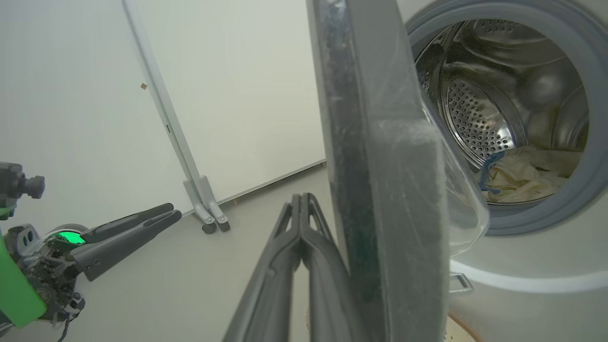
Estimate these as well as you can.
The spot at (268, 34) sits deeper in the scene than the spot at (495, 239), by 736 millimeters.
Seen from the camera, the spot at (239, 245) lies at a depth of 970 millimeters.
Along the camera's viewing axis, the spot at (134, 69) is 901 millimeters out.
